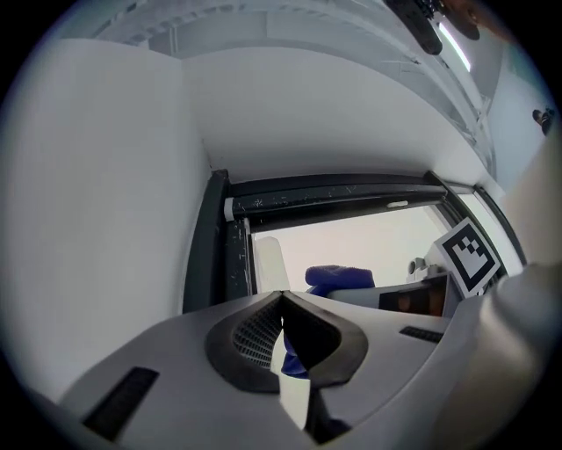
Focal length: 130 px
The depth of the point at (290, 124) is 24.7cm.
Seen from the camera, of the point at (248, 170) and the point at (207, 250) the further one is the point at (248, 170).
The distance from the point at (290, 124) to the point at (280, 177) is 13.8cm.
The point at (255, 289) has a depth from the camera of 18.9cm.
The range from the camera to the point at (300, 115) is 23.4cm.
